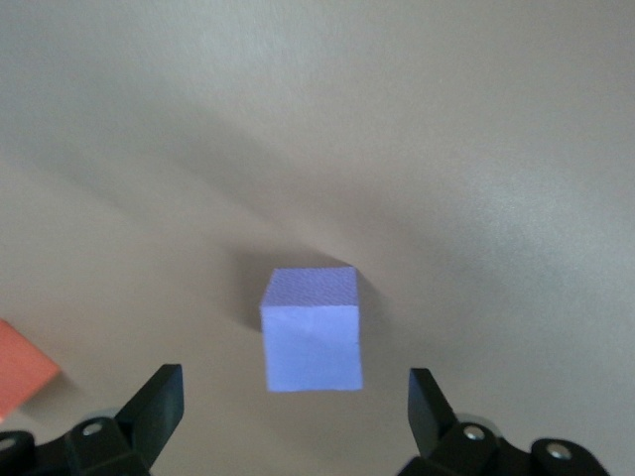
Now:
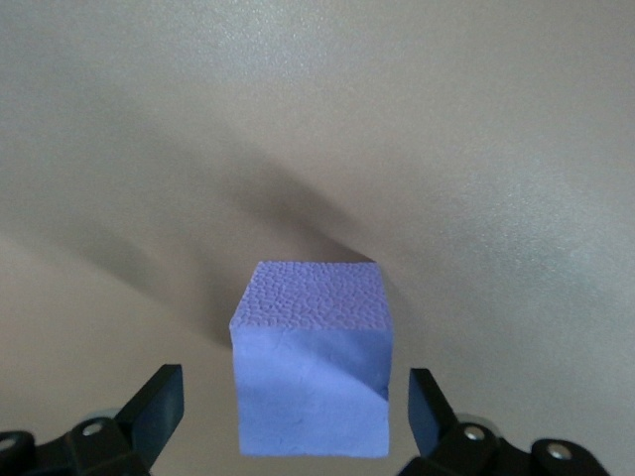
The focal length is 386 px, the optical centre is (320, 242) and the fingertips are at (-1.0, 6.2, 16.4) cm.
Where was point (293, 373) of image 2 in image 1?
[300, 336]
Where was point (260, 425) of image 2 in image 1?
[281, 371]
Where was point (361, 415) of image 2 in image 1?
[343, 361]
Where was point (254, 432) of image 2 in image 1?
[277, 376]
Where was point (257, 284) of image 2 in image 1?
[275, 283]
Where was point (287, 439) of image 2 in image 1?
[298, 379]
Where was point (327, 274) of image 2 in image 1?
[320, 275]
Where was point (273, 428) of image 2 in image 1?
[289, 373]
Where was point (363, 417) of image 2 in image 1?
[344, 363]
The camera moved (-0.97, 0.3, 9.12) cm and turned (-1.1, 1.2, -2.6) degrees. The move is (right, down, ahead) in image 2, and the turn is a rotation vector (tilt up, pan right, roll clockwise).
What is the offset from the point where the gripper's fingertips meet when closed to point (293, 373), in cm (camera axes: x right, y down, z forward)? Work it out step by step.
Same point in image 1: (300, 336)
Lens distortion: small
Corrected for the turn = (300, 336) rotated by (1.1, -1.2, 2.6) degrees = (288, 327)
Disparity in y = 327 - 373 = -46 px
Pixels from centre = 327 - 242 = 85 px
Depth = (focal length * move down - pixels from centre * move ahead) / disparity = (386 * 0.3 - 85 * 9.12) / (-46) = (115.8 - 775.2) / (-46) = -659.4 / (-46) = 14.3 cm
Right of the camera = (x - centre x) * depth / focal length = (293 - 320) * 14.3 / 386 = -1.0 cm
Down from the camera = (y - centre y) * depth / focal length = (373 - 242) * 14.3 / 386 = 4.9 cm
Offset = (right, down, depth) - fingertips = (-1.0, 4.9, 14.3) - (-1.0, 6.2, 16.4) = (0.0, -1.3, -2.1) cm
Between the fingers? maybe
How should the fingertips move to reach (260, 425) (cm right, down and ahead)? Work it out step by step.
Same point in image 1: (281, 371)
Lens distortion: small
Corrected for the turn = (281, 371) rotated by (1.1, -1.2, 2.6) degrees = (267, 361)
Disparity in y = 361 - 425 = -64 px
Pixels from centre = 361 - 242 = 119 px
Depth = (focal length * move down - pixels from centre * move ahead) / disparity = (386 * 0.3 - 119 * 9.12) / (-64) = (115.8 - 1085.28) / (-64) = -969.48 / (-64) = 15.1 cm
Right of the camera = (x - centre x) * depth / focal length = (260 - 320) * 15.1 / 386 = -2.3 cm
Down from the camera = (y - centre y) * depth / focal length = (425 - 242) * 15.1 / 386 = 7.2 cm
Offset = (right, down, depth) - fingertips = (-2.3, 7.2, 15.1) - (-1.0, 6.2, 16.4) = (-1.3, 1.0, -1.3) cm
Between the fingers? yes
